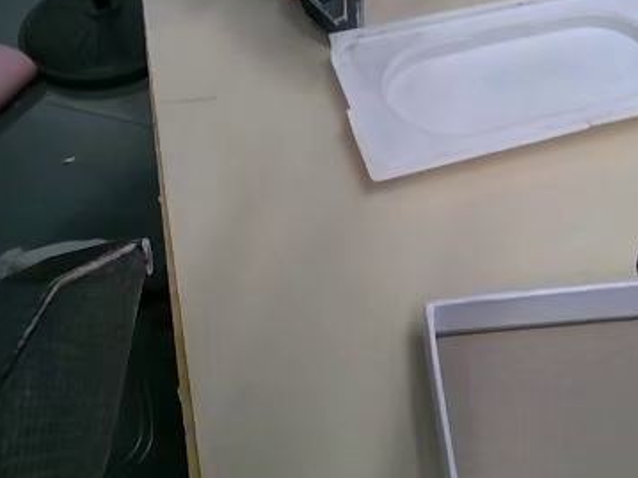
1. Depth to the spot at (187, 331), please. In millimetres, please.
254 millimetres
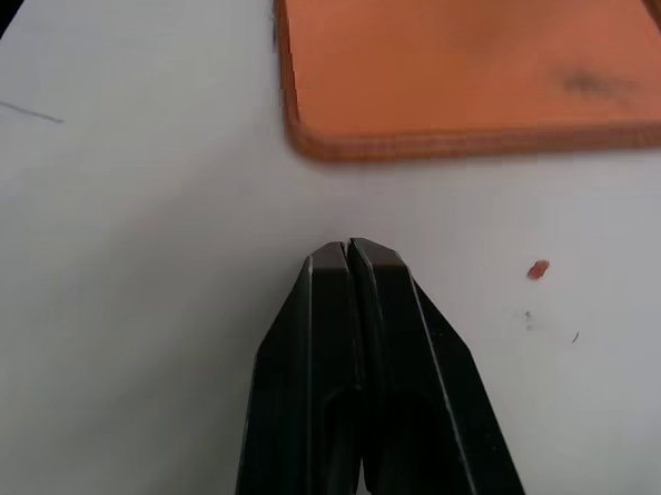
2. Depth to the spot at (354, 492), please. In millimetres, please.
64 millimetres
